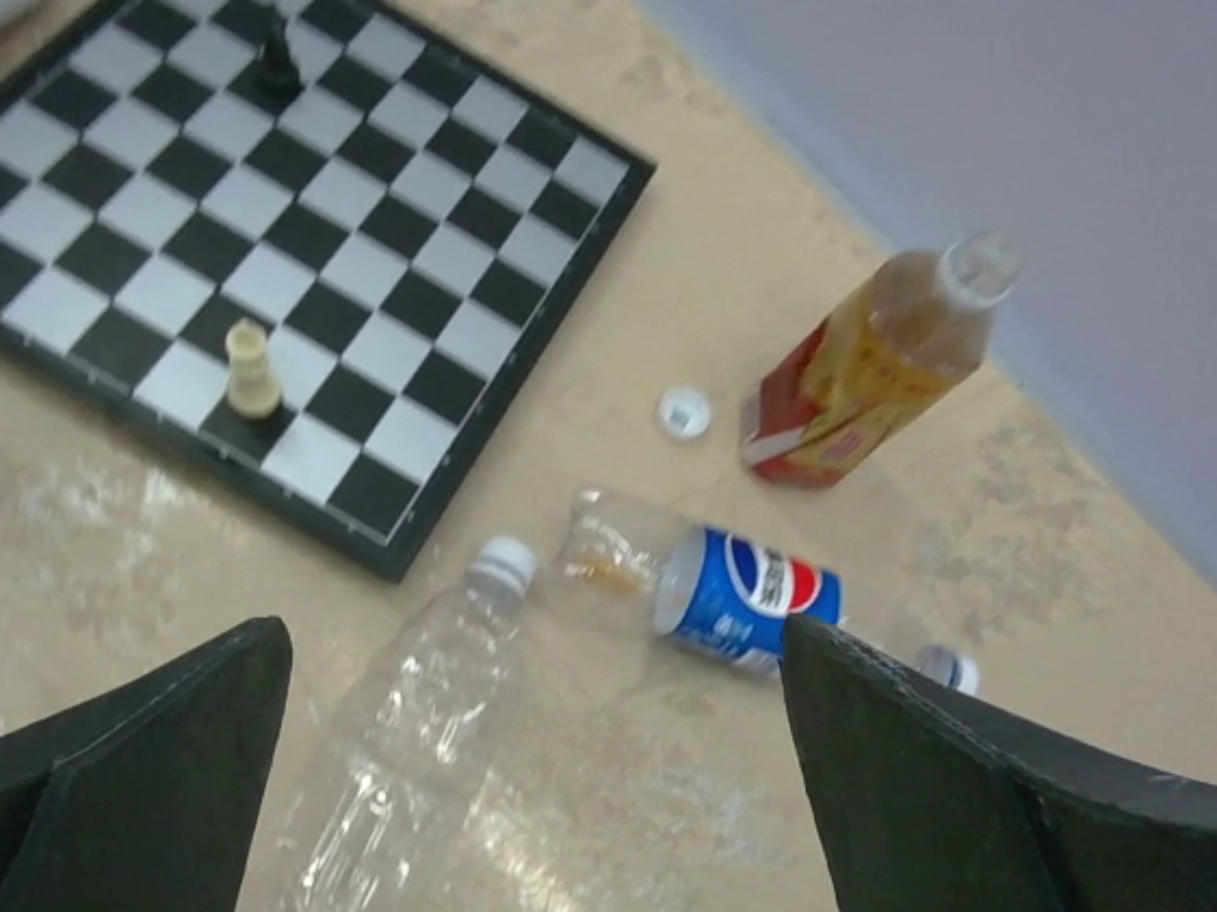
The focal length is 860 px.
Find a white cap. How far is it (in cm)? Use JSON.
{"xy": [503, 557], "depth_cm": 41.6}
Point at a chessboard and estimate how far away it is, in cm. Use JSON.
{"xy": [410, 217], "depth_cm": 47.3}
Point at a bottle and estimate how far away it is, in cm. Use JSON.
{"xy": [906, 336], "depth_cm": 37.3}
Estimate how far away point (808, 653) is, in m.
0.135
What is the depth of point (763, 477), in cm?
49.4
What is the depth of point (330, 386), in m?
0.431
